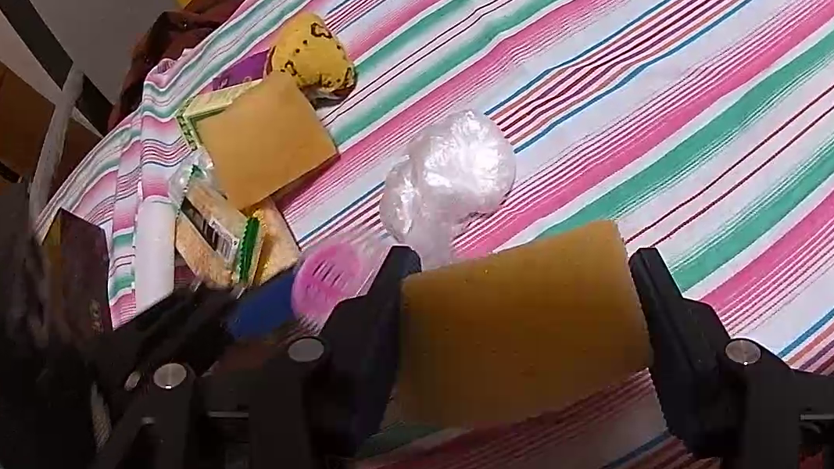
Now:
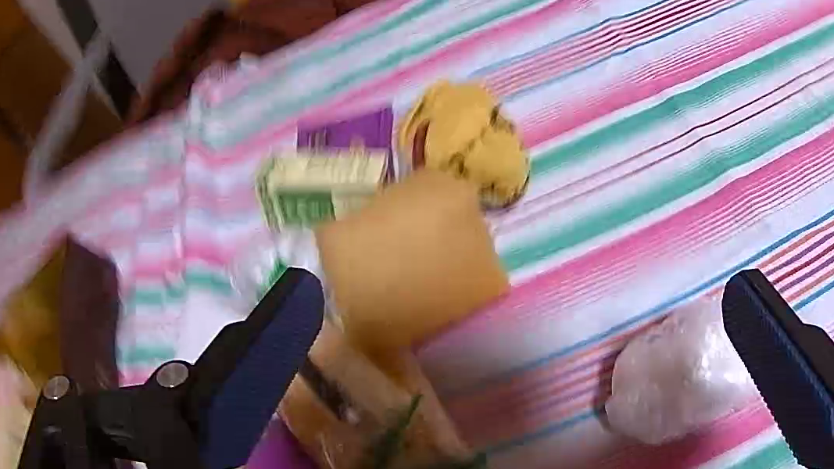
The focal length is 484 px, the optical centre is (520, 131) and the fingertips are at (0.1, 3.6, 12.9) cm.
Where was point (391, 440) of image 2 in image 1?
[243, 254]
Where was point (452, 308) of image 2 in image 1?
[292, 169]
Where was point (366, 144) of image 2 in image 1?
[253, 77]
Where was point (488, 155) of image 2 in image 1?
[309, 57]
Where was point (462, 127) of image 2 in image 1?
[291, 42]
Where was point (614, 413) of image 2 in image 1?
[385, 215]
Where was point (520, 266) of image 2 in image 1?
[347, 137]
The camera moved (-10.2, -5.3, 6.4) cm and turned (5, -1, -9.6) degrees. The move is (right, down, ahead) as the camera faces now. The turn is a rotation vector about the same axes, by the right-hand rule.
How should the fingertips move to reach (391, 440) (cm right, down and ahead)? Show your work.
Match in image 1: (243, 254)
Lens distortion: too large to triangulate
Depth ≈ 14.2 cm
Right of the camera ≈ -4.6 cm
Down from the camera ≈ 11.0 cm
From the fingertips = (right, down, depth) - fingertips = (-4.6, 11.0, 14.2) - (0.1, 3.6, 12.9) = (-4.7, 7.4, 1.3) cm
Between the fingers? no
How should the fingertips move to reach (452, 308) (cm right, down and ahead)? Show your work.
Match in image 1: (292, 169)
Lens distortion: too large to triangulate
Depth ≈ 19.2 cm
Right of the camera ≈ -2.9 cm
Down from the camera ≈ 7.4 cm
From the fingertips = (right, down, depth) - fingertips = (-2.9, 7.4, 19.2) - (0.1, 3.6, 12.9) = (-3.0, 3.8, 6.3) cm
Between the fingers? no
